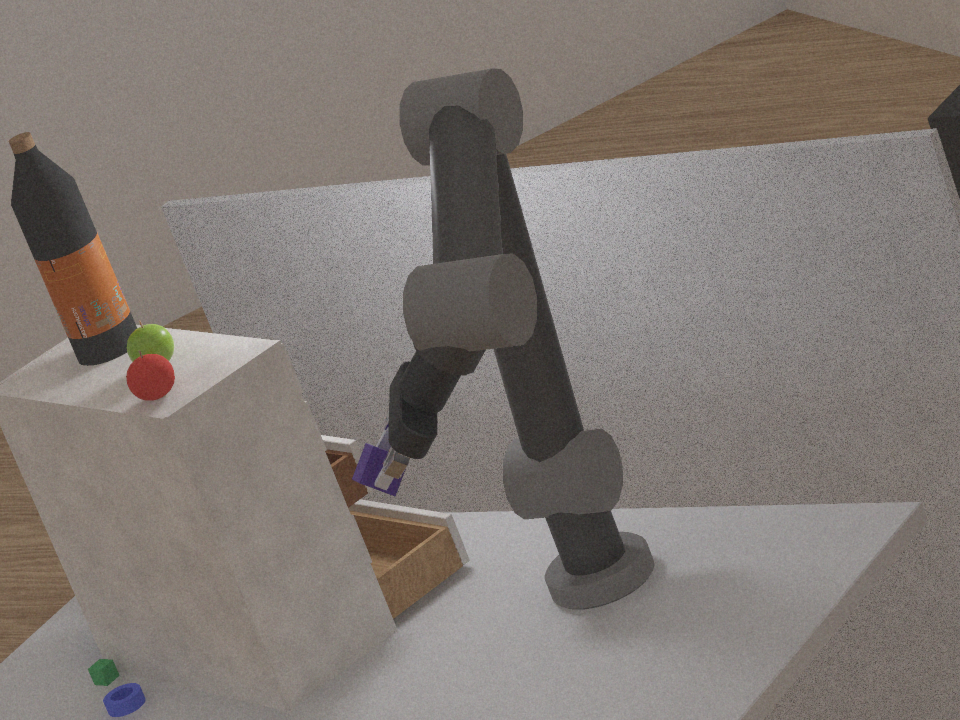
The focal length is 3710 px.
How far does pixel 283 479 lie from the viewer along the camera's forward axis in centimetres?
468.8

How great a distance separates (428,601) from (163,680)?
37.3cm

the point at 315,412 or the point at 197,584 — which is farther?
the point at 315,412

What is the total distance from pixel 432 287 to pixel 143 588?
850mm

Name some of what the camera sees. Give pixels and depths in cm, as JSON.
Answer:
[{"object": "bottle", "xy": [69, 255], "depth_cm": 475.9}]

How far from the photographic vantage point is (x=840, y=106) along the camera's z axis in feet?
25.966

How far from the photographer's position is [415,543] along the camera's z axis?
4953 mm

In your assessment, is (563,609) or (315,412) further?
(315,412)

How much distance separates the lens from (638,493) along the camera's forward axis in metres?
5.262

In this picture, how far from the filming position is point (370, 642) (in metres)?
4.799

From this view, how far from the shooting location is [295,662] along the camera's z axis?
4.722 meters

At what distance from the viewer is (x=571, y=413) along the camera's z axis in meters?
4.641

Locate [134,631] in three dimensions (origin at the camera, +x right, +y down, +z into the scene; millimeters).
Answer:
(-457, 359, 4914)

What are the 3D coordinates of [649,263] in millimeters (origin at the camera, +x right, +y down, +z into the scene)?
(230, -131, 5032)

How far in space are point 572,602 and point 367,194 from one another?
0.822 meters

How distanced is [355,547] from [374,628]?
0.113 meters

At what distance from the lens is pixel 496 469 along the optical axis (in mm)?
5389

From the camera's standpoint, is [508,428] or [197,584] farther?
[508,428]
